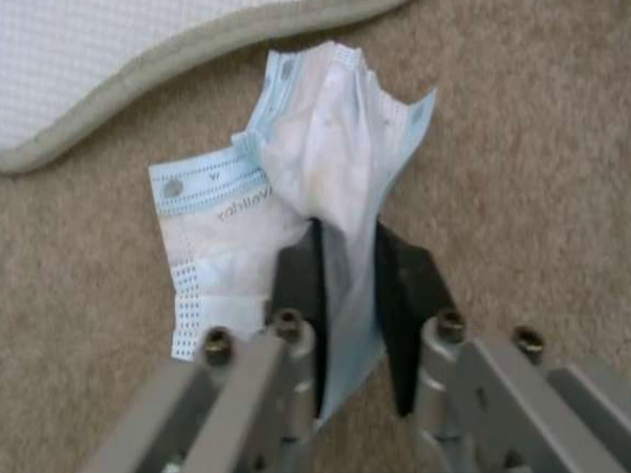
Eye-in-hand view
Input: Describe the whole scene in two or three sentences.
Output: A gripper with dark fingertips and grey linkages reaches down to a crumpled, pale blue and white disposable face mask on a brown carpet. Part of a white textured item with a greyish-beige edge is visible in the upper left corner.
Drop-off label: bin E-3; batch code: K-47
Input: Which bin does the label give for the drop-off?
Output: The label gives bin E-3.
Input: Which one's further back, the point at 163,398 or the point near 318,181? Reply in plain English.
Output: The point near 318,181 is more distant.
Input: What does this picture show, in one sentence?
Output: A two-fingered gripper is closing around a crumpled disposable face mask on a brown carpeted floor.
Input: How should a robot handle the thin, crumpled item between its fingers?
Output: Pinch gently and lift slowly
